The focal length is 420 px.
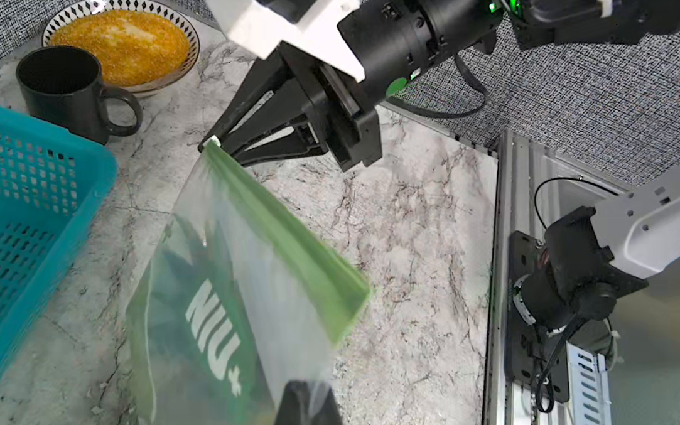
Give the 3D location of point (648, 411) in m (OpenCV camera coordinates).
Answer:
(0.348, 0.208, 0.543)

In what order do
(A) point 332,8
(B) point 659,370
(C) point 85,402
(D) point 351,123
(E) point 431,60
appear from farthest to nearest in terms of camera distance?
(B) point 659,370 > (C) point 85,402 > (E) point 431,60 > (D) point 351,123 > (A) point 332,8

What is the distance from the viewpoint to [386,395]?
453 millimetres

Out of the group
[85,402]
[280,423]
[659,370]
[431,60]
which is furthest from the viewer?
[659,370]

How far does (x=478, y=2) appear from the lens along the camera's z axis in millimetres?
243

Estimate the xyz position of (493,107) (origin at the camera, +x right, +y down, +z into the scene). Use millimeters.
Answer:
(257, -171, 729)

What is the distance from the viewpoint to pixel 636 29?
24.6 cm

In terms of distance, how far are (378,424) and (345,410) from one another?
0.113 ft

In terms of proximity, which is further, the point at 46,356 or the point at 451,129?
the point at 451,129

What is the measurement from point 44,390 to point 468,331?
43.3cm

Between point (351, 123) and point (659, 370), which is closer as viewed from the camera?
point (351, 123)

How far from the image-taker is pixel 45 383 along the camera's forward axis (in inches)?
14.03

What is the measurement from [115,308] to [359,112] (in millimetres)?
319

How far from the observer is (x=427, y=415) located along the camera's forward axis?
1.499 ft

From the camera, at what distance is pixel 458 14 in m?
0.243

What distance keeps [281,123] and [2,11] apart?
1.790 feet

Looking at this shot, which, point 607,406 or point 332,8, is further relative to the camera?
point 607,406

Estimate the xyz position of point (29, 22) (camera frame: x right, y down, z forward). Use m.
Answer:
(-0.457, -0.262, 0.553)

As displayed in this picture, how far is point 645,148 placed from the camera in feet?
2.333

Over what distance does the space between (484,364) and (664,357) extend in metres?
0.261

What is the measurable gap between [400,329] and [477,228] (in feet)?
0.645

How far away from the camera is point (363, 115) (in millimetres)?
233

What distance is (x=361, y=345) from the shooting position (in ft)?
1.546
